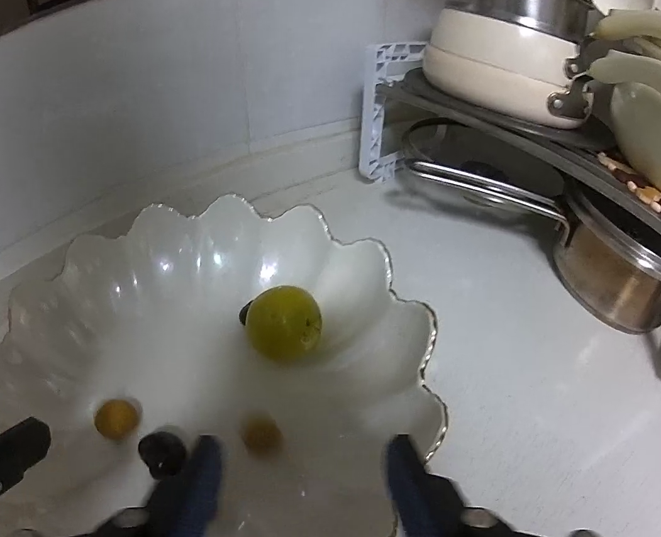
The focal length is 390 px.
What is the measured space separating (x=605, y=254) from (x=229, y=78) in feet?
1.223

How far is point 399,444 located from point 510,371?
7.68 inches

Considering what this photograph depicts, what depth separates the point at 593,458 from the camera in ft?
0.663

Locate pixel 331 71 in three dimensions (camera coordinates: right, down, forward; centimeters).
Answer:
(0.5, -22.5, 40.0)

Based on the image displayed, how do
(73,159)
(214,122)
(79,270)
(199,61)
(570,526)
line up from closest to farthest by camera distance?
(570,526)
(79,270)
(73,159)
(199,61)
(214,122)

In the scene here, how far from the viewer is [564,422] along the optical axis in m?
0.225

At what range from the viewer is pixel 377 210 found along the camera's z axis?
40.9 centimetres

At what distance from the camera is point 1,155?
0.229 metres

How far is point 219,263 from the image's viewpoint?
0.930ft

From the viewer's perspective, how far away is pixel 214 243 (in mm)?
283

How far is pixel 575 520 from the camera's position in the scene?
170 millimetres

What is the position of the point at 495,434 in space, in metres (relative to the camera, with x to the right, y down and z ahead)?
(0.110, 0.104, 0.220)

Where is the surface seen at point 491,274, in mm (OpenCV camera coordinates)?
(149, 1, 339)

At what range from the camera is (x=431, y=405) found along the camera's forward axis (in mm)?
165

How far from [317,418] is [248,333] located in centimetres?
6.9

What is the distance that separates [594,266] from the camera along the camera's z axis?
0.289m

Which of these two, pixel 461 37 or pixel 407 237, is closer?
pixel 461 37

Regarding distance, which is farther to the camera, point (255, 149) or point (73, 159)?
point (255, 149)

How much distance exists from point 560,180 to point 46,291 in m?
0.529

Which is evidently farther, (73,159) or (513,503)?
(73,159)

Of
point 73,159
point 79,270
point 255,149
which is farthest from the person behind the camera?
point 255,149

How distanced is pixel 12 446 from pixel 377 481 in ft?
0.514

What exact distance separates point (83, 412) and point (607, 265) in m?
0.425
